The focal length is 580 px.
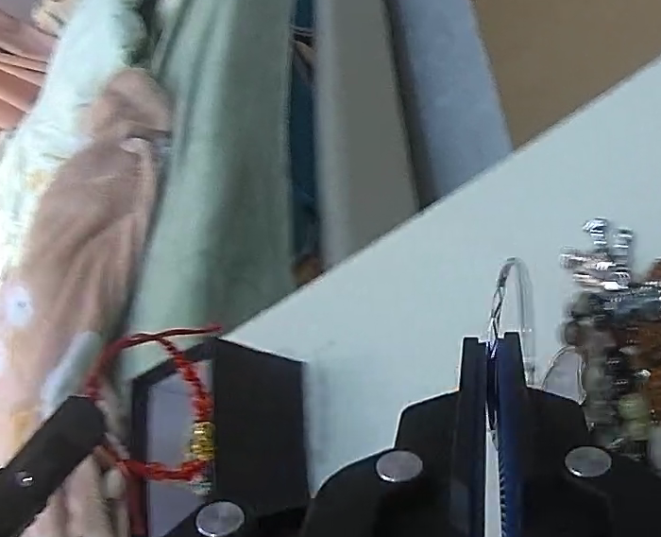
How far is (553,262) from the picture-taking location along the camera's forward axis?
219mm

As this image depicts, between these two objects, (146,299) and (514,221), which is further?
(146,299)

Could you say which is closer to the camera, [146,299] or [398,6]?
[146,299]

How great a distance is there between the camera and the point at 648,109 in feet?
0.656

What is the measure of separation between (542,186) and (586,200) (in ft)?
0.079

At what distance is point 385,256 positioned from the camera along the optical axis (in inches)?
11.78

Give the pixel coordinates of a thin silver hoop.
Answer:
(511,282)

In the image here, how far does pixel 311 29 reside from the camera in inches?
34.44

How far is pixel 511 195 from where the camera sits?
0.246 m

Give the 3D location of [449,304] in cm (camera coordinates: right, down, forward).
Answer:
(5.3, 1.6, 25.6)

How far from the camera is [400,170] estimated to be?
827 millimetres

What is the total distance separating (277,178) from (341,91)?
24.1 cm

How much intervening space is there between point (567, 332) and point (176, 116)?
57.4cm

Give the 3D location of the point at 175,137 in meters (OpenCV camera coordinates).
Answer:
(-0.182, -0.142, 0.639)

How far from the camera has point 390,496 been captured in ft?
0.266

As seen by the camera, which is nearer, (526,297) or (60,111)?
(526,297)

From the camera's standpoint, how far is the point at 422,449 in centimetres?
9.4

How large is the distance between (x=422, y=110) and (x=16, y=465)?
0.982m
